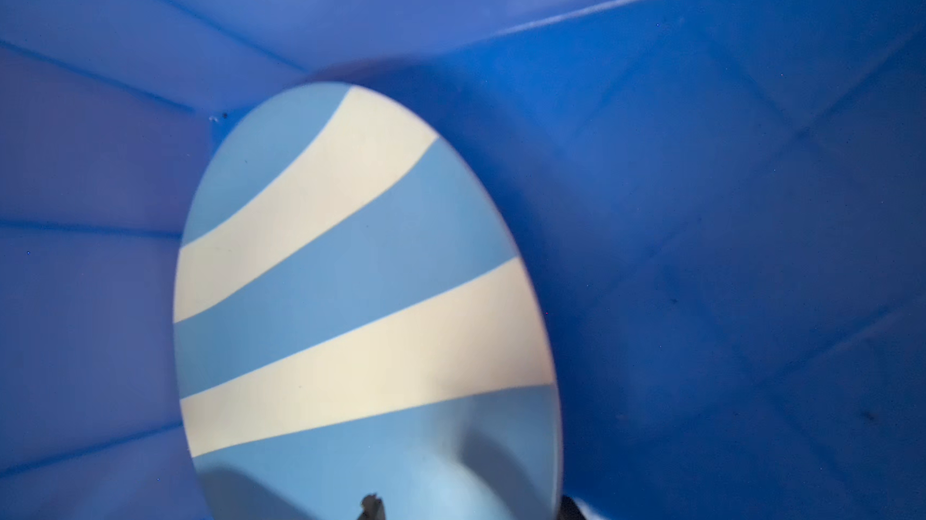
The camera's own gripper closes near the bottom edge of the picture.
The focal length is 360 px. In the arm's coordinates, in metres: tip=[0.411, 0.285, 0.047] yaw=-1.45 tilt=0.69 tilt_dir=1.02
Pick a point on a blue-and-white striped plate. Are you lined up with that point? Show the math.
Blue-and-white striped plate: at (365, 367)
Spot straight below the gripper: (484, 497)
Offset right in the image ≈ -0.048 m
Offset up in the image ≈ 0.030 m
Image right, in the arm's axes = (cos(yaw), sin(yaw)) = (cos(-1.45), sin(-1.45)) = (0.121, -0.993)
Image up, in the arm's axes = (-sin(yaw), cos(yaw)) = (0.993, 0.121)
Move = offset right × image right + offset up × image up = -0.048 × (0.121, -0.993) + 0.030 × (0.993, 0.121) = (0.024, 0.051) m
Goal = tip + move = (0.411, 0.285) + (0.024, 0.051) = (0.435, 0.336) m
Length of the move = √(0.024² + 0.051²) = 0.056 m
Lined up (within 0.02 m)? 0.056 ≥ 0.02, so no
